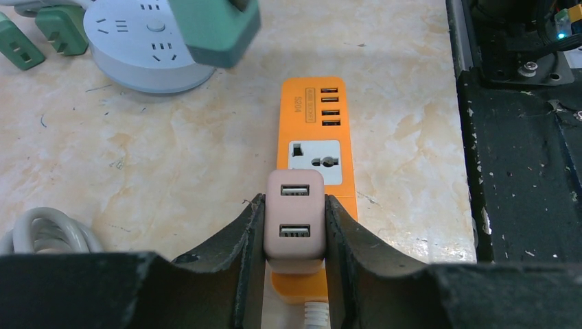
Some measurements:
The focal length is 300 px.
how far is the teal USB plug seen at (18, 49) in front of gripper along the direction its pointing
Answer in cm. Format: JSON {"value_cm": 19.1}
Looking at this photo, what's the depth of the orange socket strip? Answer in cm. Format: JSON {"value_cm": 20.8}
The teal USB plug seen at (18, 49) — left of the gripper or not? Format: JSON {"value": true}
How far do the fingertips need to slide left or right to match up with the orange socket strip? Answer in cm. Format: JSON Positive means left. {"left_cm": -1.3}
